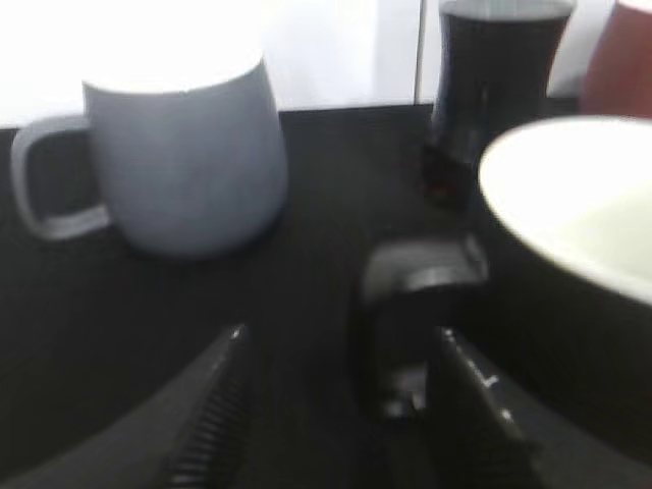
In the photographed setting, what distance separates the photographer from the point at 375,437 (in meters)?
0.155

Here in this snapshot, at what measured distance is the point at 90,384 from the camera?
0.573ft

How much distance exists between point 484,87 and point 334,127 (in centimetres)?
13.3

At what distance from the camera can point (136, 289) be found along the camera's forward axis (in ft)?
0.705

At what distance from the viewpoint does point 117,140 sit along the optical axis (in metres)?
0.205

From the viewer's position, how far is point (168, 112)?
0.197 m

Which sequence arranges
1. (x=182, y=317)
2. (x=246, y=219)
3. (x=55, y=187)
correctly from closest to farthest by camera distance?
(x=182, y=317) < (x=246, y=219) < (x=55, y=187)

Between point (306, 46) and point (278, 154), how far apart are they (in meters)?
0.169

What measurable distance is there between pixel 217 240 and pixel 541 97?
0.174m

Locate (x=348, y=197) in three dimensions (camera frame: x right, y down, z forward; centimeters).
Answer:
(1.3, -1.7, 27.4)

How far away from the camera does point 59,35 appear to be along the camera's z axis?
13.90 inches

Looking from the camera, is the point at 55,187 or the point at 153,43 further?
the point at 153,43

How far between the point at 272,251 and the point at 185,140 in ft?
0.213

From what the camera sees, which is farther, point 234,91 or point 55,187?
point 55,187

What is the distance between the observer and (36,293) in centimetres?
21.5

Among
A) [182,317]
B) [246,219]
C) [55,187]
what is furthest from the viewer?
[55,187]

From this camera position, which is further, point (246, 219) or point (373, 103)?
point (373, 103)

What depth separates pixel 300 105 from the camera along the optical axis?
0.395 meters

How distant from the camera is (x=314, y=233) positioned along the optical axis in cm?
24.6

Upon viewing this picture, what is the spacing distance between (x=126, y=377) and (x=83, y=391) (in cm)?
1.4

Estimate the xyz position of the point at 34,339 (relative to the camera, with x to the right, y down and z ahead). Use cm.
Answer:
(-11.1, 4.3, 19.3)

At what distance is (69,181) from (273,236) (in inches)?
5.44

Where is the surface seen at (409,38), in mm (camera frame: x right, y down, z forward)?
(62, -141, 374)
